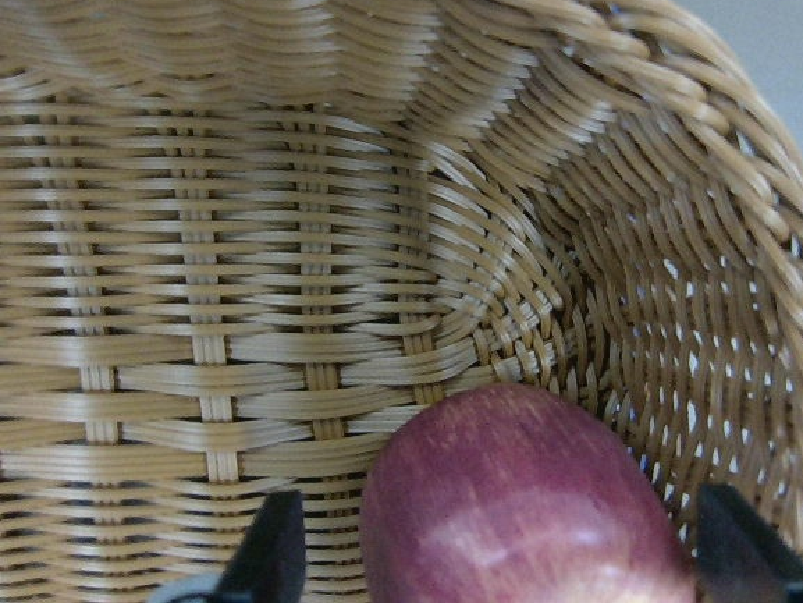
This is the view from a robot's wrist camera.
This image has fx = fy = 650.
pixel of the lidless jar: no lidless jar in view
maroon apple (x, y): [522, 506]
